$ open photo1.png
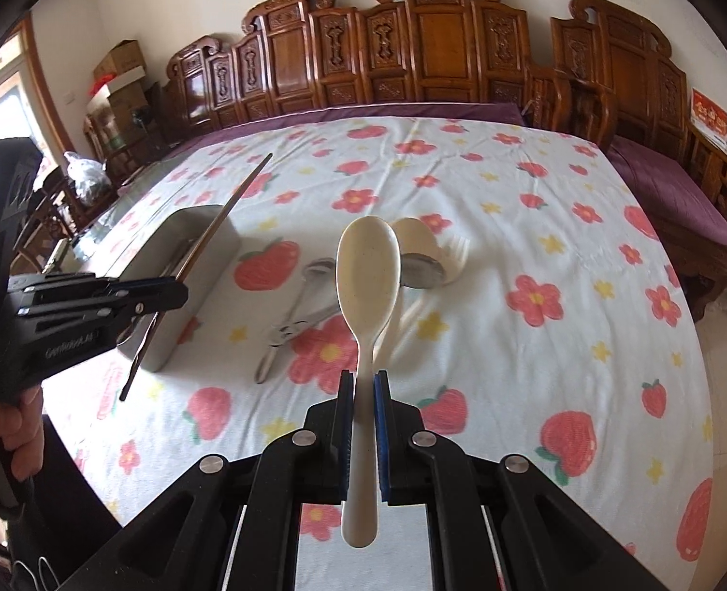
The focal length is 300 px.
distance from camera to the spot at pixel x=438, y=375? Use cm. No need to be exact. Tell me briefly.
Roughly 20 cm from the viewpoint.

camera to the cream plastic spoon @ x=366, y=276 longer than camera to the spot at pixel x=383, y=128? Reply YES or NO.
NO

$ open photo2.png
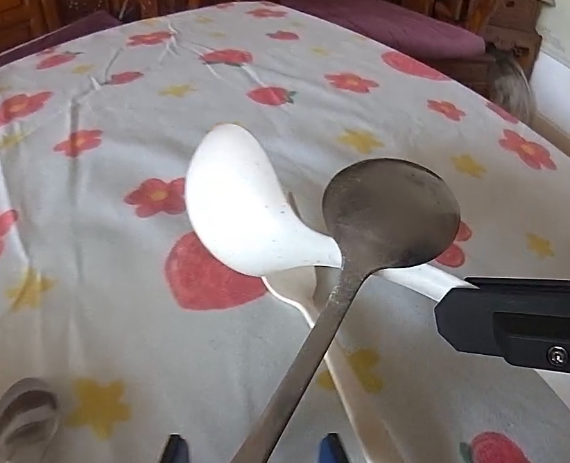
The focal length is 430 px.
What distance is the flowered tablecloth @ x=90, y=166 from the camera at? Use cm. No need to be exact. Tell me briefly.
Approximately 24 cm.

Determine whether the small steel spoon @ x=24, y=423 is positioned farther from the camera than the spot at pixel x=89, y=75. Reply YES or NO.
NO

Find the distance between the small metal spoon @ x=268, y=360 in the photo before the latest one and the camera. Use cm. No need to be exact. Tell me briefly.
Roughly 23 cm from the viewpoint.

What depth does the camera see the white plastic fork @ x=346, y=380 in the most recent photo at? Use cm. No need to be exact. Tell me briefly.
Roughly 15 cm from the viewpoint.

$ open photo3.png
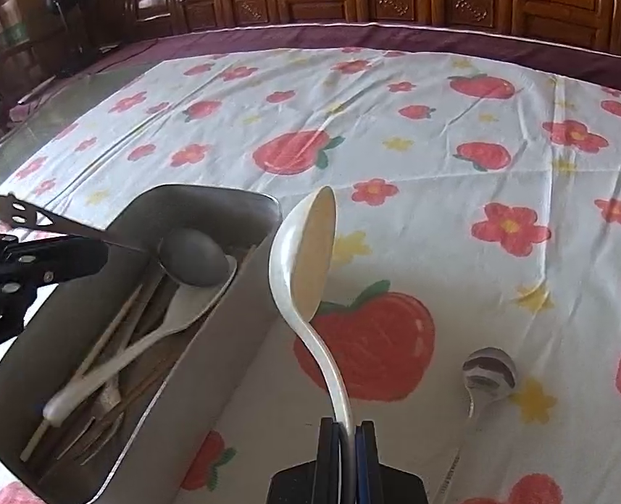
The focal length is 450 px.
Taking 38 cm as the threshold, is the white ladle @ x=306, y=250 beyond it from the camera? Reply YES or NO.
NO

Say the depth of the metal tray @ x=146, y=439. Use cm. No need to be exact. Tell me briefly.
I'd say 17 cm.

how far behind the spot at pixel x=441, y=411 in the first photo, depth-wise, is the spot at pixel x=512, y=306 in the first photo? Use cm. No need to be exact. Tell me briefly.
4 cm more distance.

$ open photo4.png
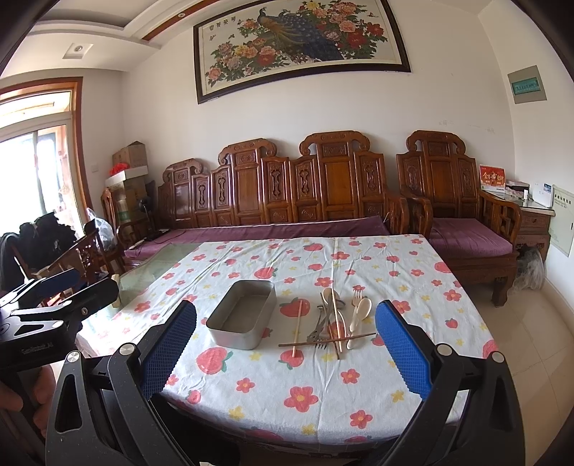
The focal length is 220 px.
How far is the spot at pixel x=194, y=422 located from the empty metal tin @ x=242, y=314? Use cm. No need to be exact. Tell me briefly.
31 cm or so.

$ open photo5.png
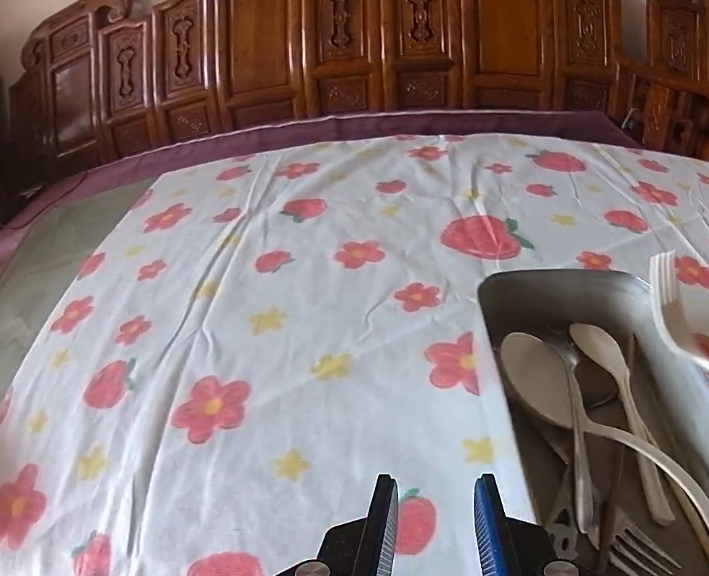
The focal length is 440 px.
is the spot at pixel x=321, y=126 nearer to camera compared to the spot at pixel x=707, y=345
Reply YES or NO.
NO

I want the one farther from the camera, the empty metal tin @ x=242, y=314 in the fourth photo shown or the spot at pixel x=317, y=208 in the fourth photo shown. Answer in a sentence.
I'd go with the spot at pixel x=317, y=208 in the fourth photo shown.

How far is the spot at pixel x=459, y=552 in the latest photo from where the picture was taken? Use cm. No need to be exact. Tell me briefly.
About 18 cm.

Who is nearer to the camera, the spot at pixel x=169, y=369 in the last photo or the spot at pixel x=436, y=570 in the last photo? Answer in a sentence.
The spot at pixel x=436, y=570 in the last photo is closest.

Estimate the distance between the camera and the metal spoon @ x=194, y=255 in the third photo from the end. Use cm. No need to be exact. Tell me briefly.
About 30 cm from the camera.

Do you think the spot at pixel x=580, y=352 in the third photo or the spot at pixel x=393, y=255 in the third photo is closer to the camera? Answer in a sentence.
The spot at pixel x=580, y=352 in the third photo is nearer.

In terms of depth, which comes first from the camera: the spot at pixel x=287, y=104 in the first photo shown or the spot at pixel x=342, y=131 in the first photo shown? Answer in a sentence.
The spot at pixel x=342, y=131 in the first photo shown sits closer.

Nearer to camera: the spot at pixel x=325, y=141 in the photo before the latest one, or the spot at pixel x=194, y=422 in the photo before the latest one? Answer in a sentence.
The spot at pixel x=194, y=422 in the photo before the latest one sits closer.

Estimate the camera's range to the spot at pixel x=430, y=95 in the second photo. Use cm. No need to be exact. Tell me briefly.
About 35 cm from the camera.

